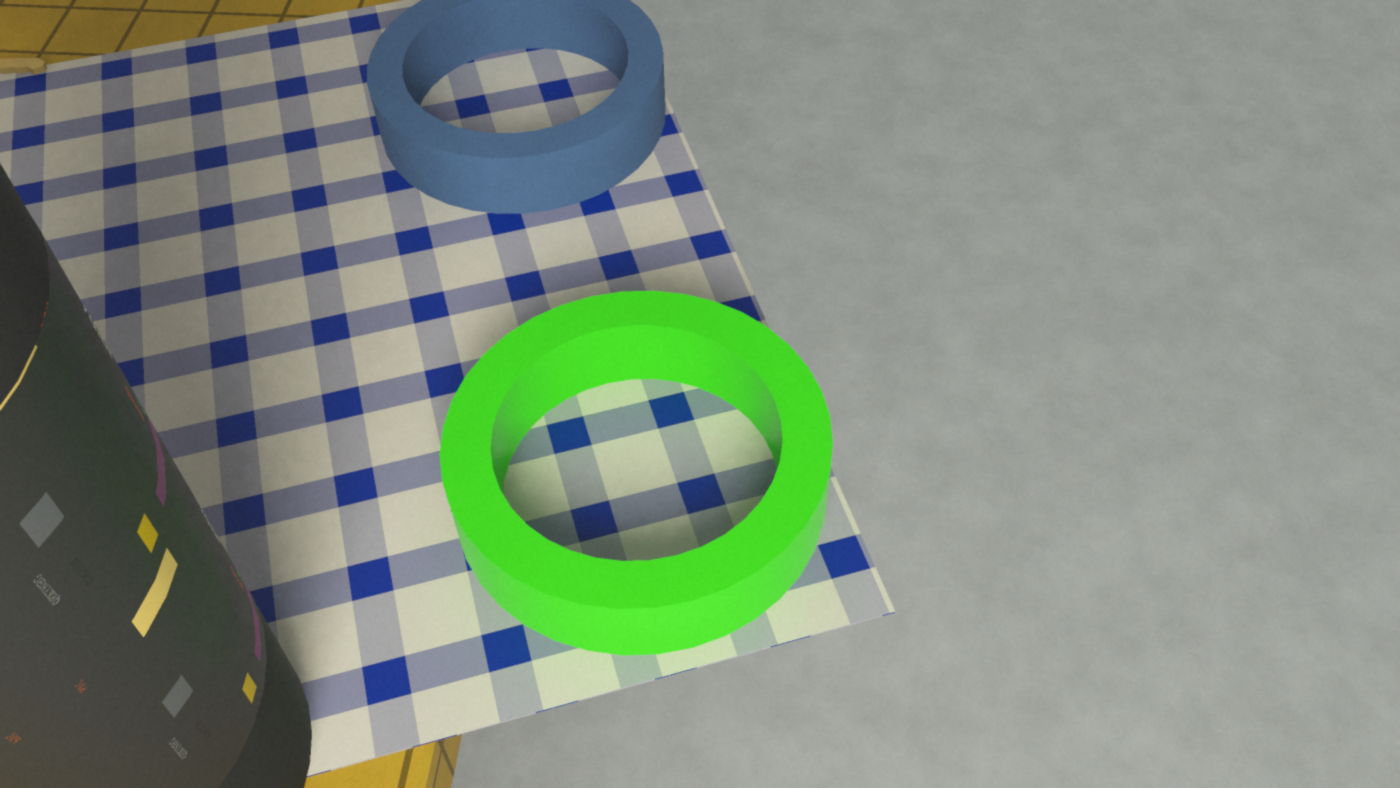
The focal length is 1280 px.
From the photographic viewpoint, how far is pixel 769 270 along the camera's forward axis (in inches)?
65.44

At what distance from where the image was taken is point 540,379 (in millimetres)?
356

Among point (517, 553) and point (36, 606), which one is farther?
point (517, 553)

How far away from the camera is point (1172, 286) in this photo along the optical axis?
1637mm

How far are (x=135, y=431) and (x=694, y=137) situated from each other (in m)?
1.65

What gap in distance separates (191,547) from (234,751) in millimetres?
51

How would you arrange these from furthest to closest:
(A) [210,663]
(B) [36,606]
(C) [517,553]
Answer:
(C) [517,553] → (A) [210,663] → (B) [36,606]

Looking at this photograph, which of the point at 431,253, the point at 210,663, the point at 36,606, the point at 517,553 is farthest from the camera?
the point at 431,253

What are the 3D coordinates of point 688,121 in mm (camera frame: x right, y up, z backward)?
(-17, 393, -1847)

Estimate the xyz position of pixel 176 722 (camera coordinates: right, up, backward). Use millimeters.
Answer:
(-97, -61, -238)

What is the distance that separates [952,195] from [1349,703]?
803mm

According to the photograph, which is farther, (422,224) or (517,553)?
(422,224)

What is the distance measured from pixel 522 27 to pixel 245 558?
22.5 centimetres

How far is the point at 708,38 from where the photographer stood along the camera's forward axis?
196.6cm

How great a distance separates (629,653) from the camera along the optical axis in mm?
320

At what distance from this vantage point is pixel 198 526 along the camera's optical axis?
24.5cm

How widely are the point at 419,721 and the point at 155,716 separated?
0.09 m

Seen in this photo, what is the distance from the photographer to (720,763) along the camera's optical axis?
1.25m

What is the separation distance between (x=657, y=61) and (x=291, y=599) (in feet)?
0.70

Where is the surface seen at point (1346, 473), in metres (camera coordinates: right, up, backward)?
(0.735, -0.090, -1.456)

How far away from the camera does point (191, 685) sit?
240 mm

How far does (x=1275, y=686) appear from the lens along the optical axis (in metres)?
1.30

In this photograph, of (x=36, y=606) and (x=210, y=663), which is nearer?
(x=36, y=606)
